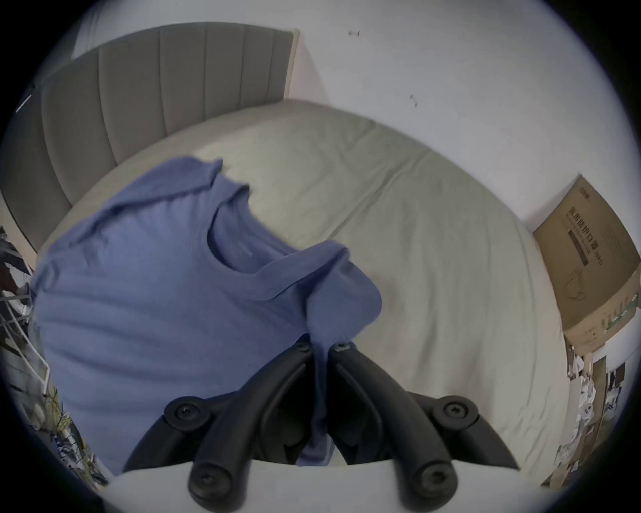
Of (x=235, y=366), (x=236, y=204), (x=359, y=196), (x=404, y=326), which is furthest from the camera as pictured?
(x=359, y=196)

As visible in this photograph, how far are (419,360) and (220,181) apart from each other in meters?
0.34

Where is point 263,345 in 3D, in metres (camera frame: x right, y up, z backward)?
(-0.047, -0.071, -0.139)

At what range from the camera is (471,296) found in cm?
22.0

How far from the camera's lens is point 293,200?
25.1 centimetres

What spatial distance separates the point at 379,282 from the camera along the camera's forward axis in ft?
0.67

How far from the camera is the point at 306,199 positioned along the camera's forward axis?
25.6cm

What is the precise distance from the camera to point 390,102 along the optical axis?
23.58 inches

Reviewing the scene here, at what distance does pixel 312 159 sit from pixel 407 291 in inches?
11.15

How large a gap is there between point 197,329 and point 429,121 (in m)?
0.97

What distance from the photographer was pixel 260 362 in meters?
0.13

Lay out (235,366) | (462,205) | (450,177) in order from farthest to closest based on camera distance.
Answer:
(450,177), (462,205), (235,366)

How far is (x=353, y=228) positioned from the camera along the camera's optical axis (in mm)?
241

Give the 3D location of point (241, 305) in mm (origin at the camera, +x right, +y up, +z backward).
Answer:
(-70, -42, -154)

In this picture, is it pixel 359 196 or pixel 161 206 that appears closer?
pixel 161 206

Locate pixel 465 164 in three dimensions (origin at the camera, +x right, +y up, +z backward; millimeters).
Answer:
(652, 420, -628)

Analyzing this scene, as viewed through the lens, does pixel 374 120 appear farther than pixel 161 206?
Yes

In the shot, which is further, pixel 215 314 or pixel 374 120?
pixel 374 120

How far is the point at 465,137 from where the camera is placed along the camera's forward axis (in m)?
0.55

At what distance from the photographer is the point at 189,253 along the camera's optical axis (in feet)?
0.56

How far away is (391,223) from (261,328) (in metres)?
0.22

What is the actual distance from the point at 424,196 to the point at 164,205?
45.5cm

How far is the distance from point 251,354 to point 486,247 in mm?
460
